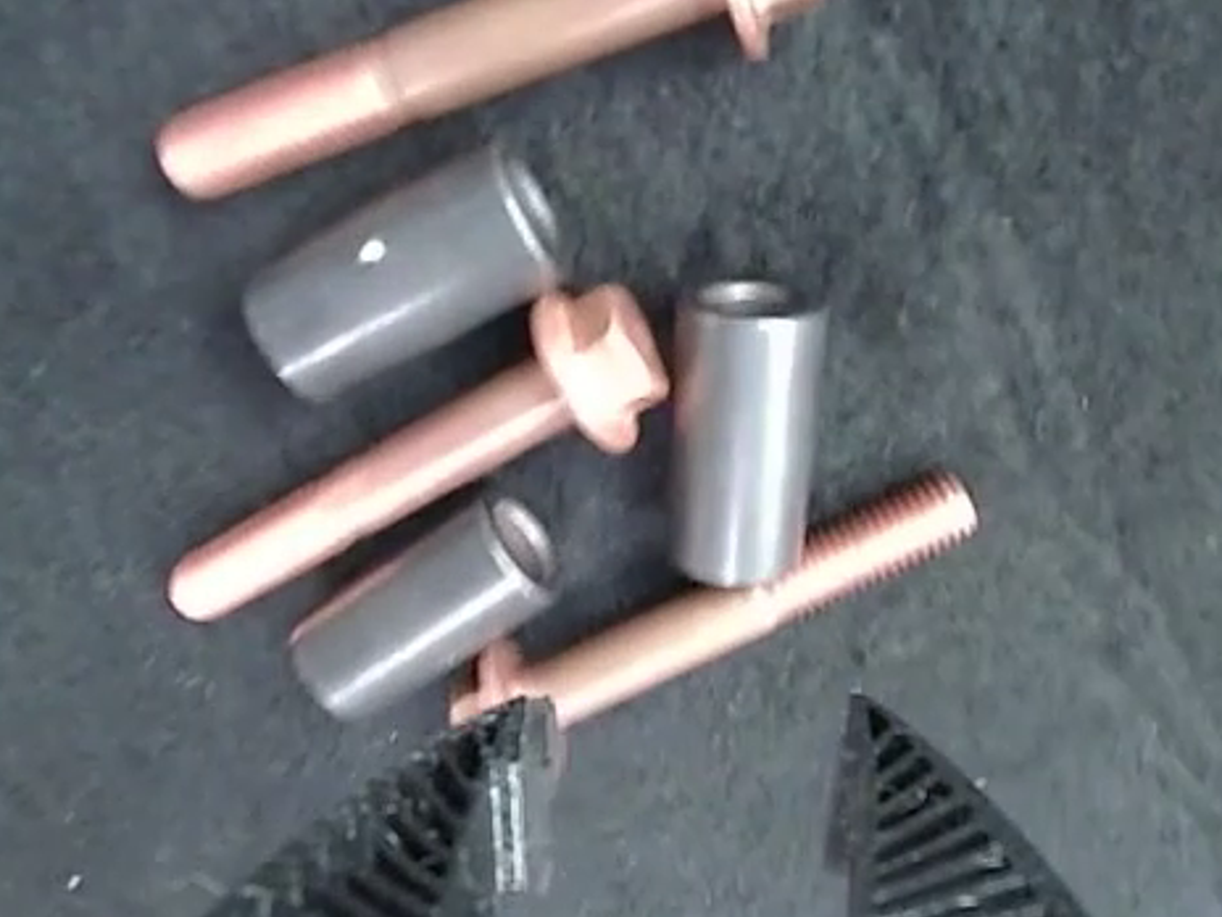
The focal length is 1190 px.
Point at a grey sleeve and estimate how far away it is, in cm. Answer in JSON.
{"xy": [743, 430], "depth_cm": 15.3}
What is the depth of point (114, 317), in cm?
16.1
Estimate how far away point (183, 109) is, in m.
0.148
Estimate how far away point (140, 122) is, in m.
0.149
